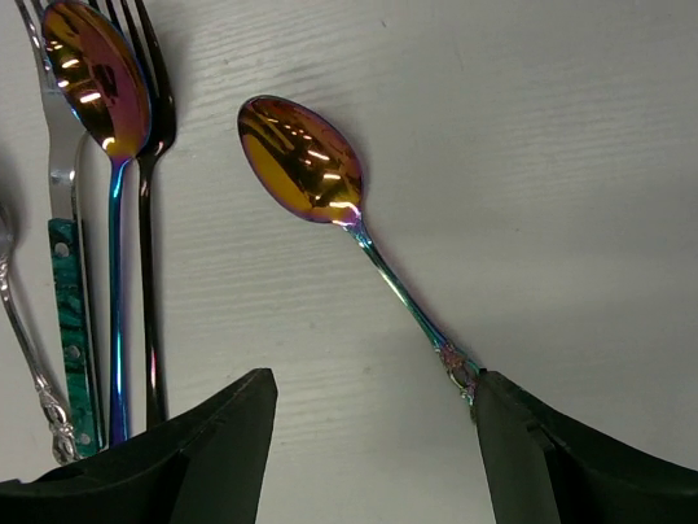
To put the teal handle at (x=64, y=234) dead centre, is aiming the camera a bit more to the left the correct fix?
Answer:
yes
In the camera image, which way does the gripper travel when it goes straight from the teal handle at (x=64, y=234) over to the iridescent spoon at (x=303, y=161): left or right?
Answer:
right
